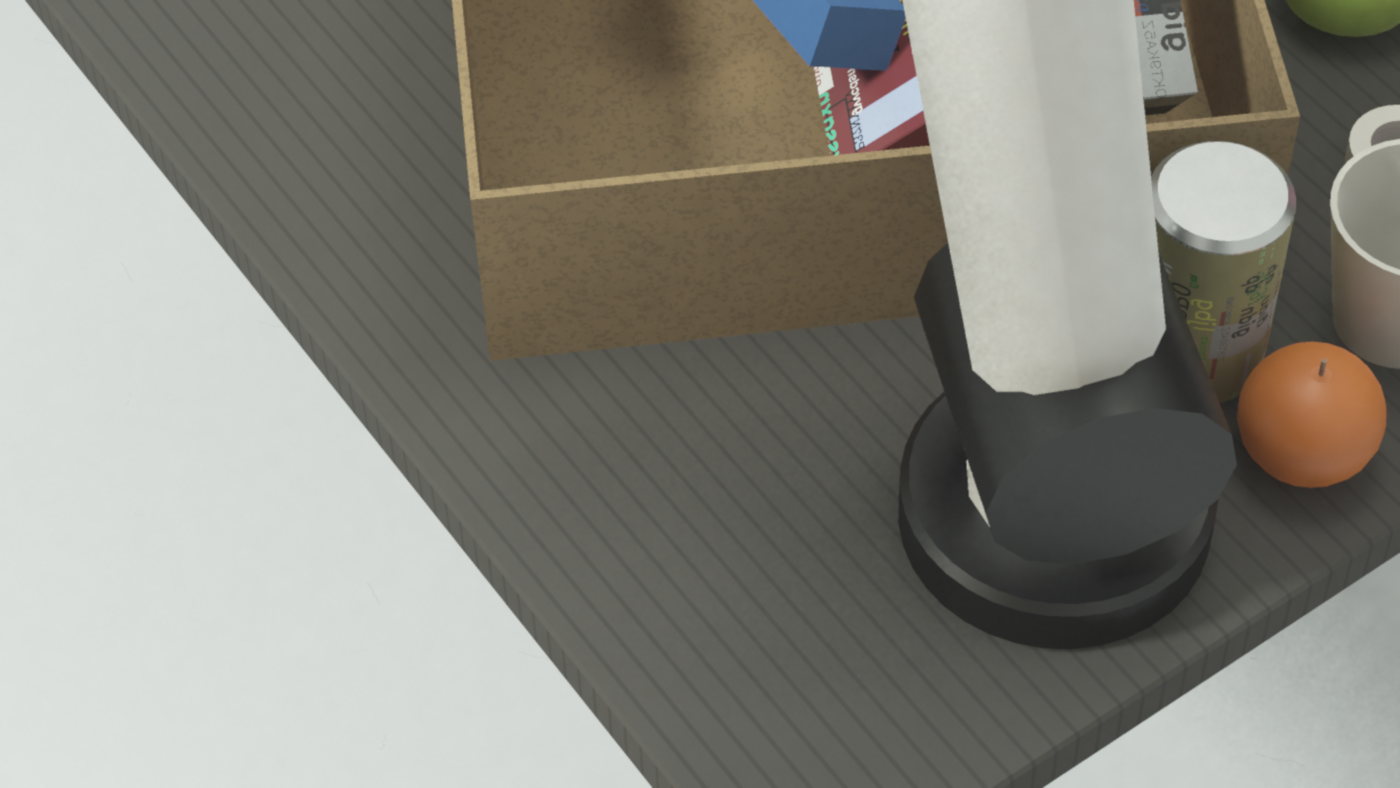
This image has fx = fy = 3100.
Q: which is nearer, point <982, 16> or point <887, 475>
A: Point <982, 16>.
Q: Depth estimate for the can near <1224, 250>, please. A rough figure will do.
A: 1.4 m.
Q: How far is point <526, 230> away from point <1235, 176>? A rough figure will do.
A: 0.3 m.
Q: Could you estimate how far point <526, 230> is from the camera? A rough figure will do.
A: 1.4 m.
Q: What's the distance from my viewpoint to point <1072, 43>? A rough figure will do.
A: 1.1 m.
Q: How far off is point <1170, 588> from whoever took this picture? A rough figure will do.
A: 1.4 m.
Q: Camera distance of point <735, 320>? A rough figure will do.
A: 1.5 m.
